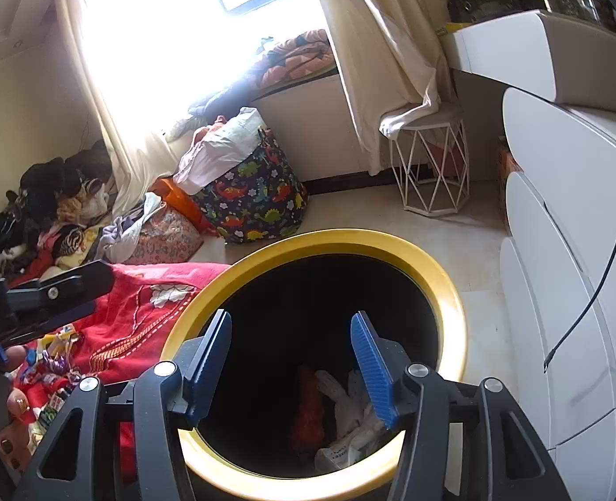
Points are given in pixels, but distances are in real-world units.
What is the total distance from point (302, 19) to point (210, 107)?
742 millimetres

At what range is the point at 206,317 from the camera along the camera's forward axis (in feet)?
0.910

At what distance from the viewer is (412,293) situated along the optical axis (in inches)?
9.27

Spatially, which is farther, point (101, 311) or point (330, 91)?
point (330, 91)

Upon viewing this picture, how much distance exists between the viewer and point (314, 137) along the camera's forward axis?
1.338m

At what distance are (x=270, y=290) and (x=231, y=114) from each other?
127.3 centimetres

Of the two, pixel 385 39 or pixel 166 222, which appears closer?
pixel 385 39

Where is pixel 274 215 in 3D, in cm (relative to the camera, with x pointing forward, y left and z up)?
(126.7, 15.6, 16.5)

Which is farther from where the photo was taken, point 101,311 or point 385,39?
point 385,39

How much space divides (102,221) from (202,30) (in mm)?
1459

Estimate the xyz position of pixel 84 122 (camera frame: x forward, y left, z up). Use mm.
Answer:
(1546, 1919, 1121)

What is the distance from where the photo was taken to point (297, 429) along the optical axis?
1.084 feet

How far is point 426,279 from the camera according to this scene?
8.22 inches

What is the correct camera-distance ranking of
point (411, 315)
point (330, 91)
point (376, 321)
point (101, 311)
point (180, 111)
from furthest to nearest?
point (180, 111)
point (330, 91)
point (101, 311)
point (376, 321)
point (411, 315)

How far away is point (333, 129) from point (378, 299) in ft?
3.940

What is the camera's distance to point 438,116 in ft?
2.705

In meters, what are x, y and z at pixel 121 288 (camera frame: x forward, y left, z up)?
(0.381, 0.317, -0.065)

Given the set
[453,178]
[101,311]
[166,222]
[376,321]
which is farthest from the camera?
[166,222]

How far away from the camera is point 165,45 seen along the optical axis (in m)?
1.329

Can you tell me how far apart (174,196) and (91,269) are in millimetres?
1616

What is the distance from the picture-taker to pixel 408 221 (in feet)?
3.665

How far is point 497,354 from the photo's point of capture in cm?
55.4

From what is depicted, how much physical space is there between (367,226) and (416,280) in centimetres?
99.1
